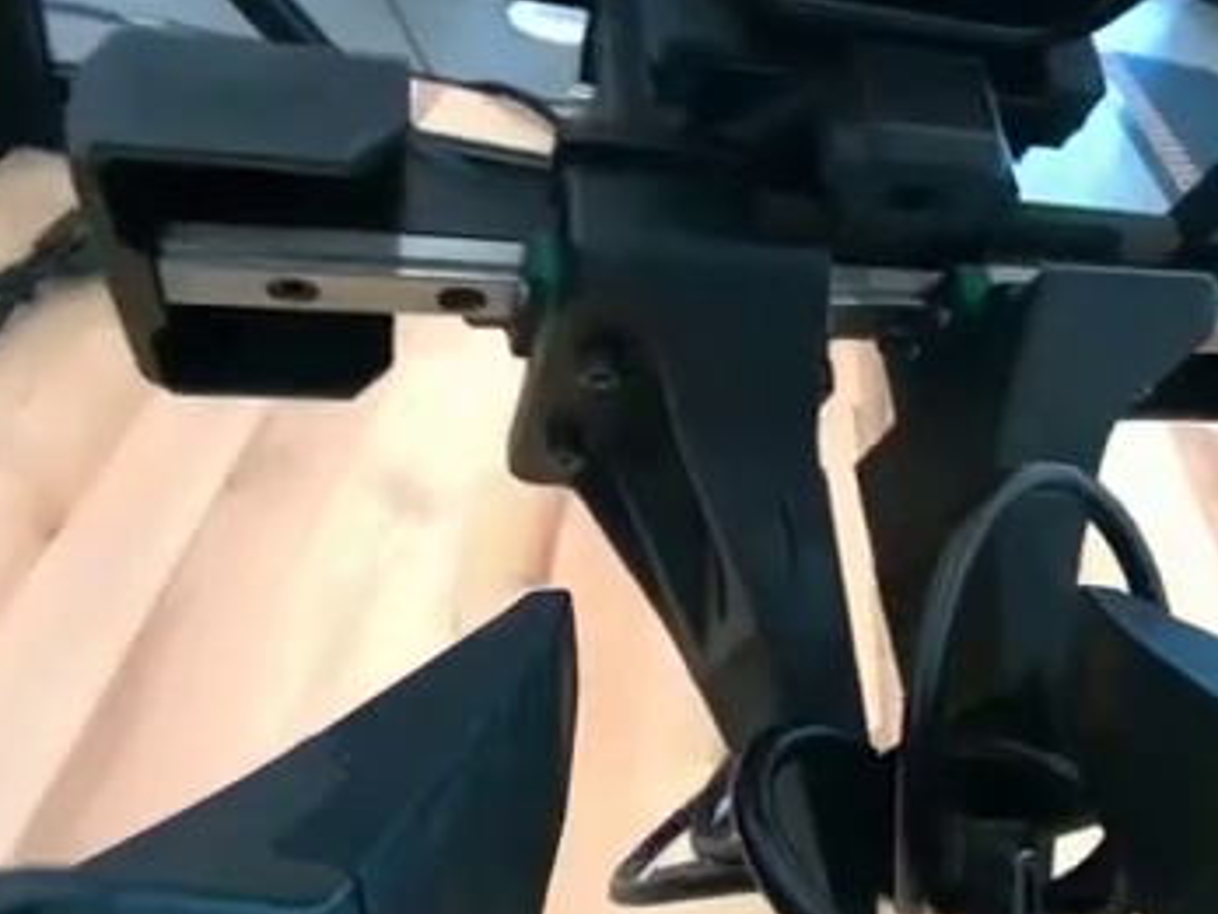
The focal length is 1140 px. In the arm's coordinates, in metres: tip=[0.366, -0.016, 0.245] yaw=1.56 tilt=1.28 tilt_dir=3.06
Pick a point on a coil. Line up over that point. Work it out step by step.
Coil: at (845, 817)
Where the gripper would land: below the image
Offset right in the image ≈ 0.007 m
Offset up in the image ≈ -0.003 m
Image right, in the arm's axes = (cos(yaw), sin(yaw)) = (cos(1.56), sin(1.56)) = (0.011, 1.000)
Image up, in the arm's axes = (-sin(yaw), cos(yaw)) = (-1.000, 0.011)
Move = offset right × image right + offset up × image up = 0.007 × (0.011, 1.000) + (-0.003) × (-1.000, 0.011) = (0.003, 0.007) m
Goal = tip + move = (0.366, -0.016) + (0.003, 0.007) = (0.369, -0.009) m
Length of the move = √(0.003² + 0.007²) = 0.008 m
Lined up before moving (within 0.02 m)? 0.008 < 0.02, so yes
